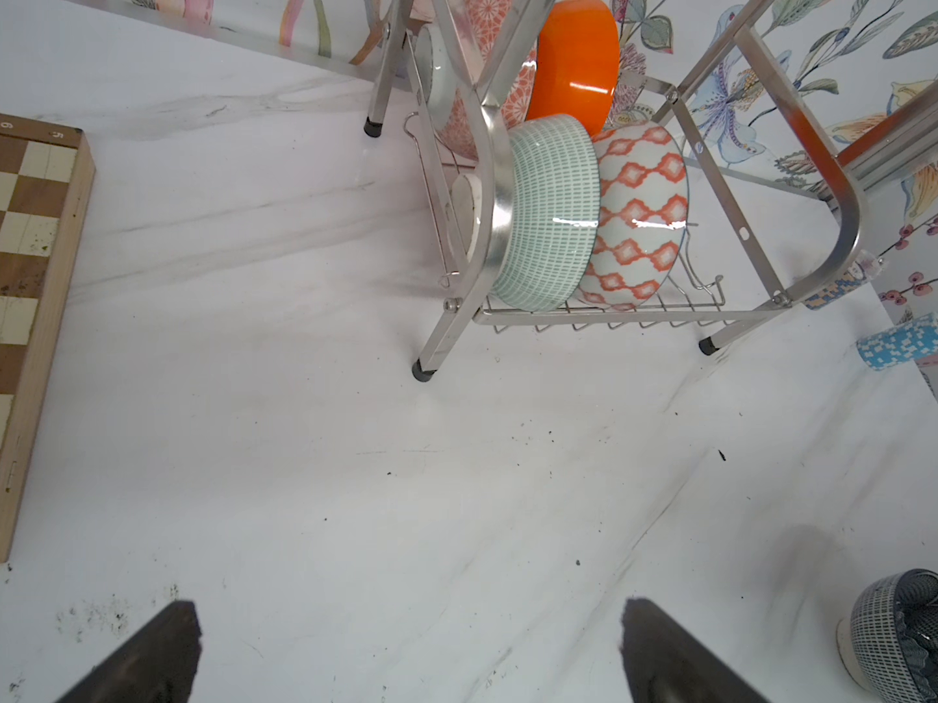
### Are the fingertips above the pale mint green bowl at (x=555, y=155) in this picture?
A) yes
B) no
B

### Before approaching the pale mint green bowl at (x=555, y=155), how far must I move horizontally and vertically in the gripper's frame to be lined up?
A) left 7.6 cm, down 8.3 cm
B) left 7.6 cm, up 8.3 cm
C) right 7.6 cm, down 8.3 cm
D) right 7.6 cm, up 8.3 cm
D

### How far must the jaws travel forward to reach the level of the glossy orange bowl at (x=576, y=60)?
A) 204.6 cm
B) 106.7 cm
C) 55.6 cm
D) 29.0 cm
D

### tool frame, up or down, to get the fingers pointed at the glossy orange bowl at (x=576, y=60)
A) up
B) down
A

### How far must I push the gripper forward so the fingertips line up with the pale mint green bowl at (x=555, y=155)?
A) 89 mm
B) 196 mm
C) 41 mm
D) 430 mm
B

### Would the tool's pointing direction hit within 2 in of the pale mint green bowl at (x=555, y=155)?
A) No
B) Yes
A

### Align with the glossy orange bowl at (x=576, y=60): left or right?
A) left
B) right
B

